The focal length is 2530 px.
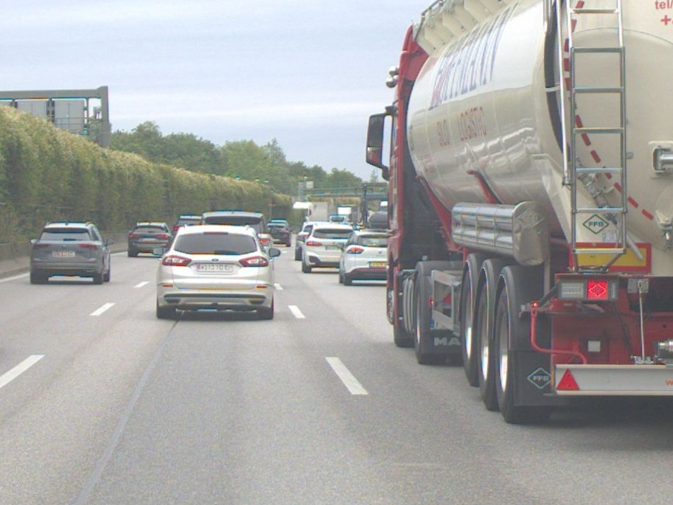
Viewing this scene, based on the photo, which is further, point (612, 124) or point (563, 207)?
point (563, 207)

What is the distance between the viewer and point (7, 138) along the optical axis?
66140 mm

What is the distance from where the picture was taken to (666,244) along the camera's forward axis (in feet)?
52.5

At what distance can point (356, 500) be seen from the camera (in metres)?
13.8

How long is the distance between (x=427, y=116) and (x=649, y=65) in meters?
13.2

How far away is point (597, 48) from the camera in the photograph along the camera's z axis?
15.8 metres

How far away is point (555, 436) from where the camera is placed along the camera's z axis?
15655 mm

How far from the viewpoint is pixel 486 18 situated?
78.6 ft

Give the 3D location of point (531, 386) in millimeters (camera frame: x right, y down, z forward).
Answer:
(1449, 988, 18825)

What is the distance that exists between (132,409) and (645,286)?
17.2ft

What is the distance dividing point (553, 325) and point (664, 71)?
260cm

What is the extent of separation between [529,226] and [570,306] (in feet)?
4.69

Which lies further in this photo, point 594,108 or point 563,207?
point 563,207

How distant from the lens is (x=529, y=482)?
14.8 m

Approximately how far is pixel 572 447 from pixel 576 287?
43.6 inches

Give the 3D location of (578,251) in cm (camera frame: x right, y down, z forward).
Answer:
(166, -1, 1742)

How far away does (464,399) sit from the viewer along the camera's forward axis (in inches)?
842

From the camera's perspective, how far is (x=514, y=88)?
775 inches

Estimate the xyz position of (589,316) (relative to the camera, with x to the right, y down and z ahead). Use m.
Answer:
(1.73, 0.44, 17.40)

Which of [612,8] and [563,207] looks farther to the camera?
[563,207]

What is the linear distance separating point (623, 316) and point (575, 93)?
1936mm
